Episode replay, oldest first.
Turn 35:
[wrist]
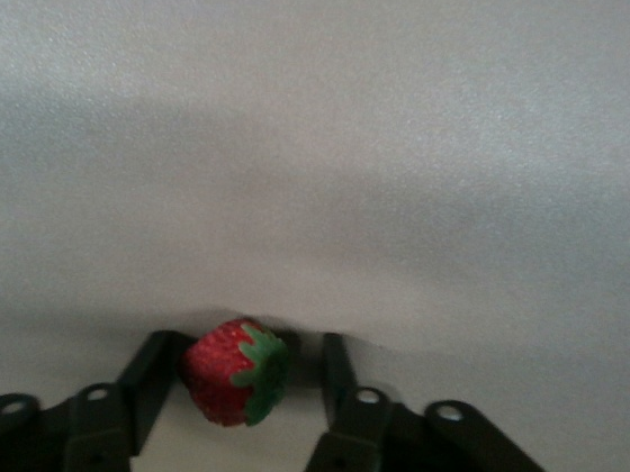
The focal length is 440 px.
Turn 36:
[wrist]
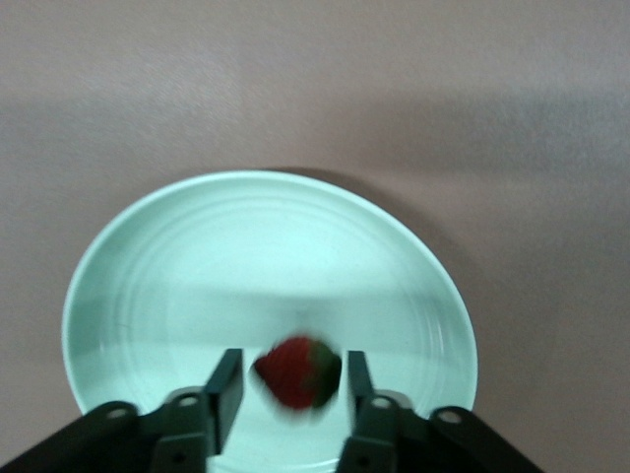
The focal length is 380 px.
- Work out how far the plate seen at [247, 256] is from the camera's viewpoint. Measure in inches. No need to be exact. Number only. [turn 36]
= 7
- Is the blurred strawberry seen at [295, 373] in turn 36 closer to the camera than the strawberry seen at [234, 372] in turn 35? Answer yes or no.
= No
